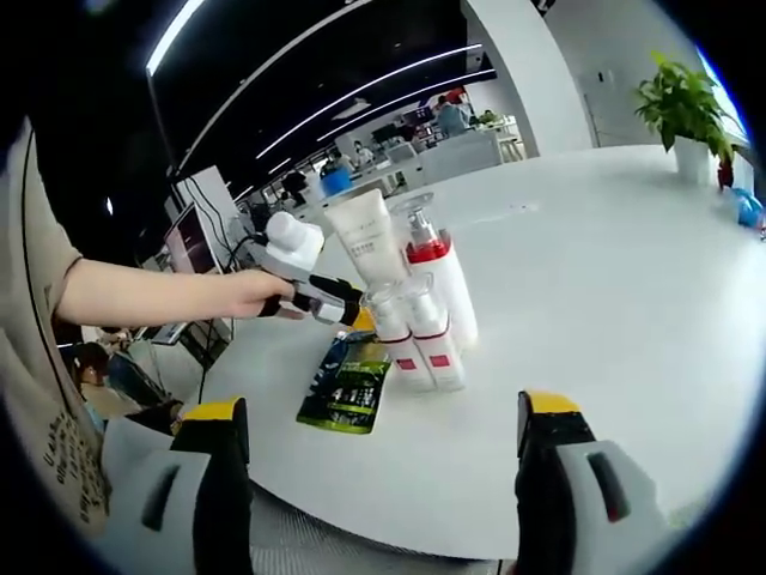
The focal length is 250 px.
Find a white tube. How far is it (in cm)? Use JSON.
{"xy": [360, 221], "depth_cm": 21.6}
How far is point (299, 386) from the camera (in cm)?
32.3
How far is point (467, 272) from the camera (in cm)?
37.8
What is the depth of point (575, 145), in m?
1.67
